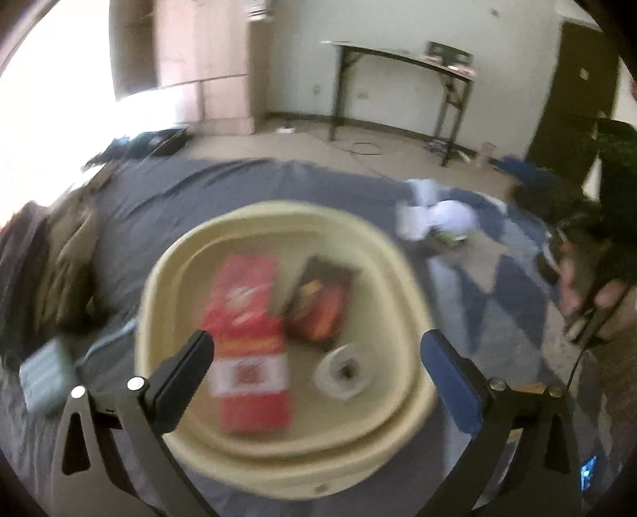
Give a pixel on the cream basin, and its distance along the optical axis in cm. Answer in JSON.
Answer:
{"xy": [167, 278], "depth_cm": 18.5}

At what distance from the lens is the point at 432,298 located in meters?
0.236

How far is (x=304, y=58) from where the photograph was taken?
1.220 m

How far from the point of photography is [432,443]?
0.162 metres

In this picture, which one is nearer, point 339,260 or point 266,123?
point 339,260

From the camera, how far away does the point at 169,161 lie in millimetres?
356

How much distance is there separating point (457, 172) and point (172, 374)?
168.3 centimetres

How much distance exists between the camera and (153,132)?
1.071 meters

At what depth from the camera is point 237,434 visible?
0.131 meters

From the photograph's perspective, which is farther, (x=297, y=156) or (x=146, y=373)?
(x=297, y=156)

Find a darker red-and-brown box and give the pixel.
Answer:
(322, 302)

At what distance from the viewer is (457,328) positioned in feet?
0.696

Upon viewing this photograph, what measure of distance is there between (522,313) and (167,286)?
387mm

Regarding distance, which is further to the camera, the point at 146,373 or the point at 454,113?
the point at 454,113

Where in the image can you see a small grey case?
(47, 374)

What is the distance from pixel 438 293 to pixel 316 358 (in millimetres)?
147

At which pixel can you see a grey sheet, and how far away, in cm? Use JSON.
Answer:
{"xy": [198, 187], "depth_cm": 30.6}

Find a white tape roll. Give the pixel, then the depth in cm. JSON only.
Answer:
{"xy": [342, 371], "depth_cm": 16.9}

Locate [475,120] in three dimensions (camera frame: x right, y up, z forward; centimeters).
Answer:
(116.2, 103.3, 133.0)

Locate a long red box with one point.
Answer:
[247,318]

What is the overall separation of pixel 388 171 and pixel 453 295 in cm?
113.4

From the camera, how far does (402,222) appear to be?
0.298 metres

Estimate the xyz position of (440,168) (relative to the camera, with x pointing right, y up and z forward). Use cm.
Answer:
(75.9, 56.9, 132.3)
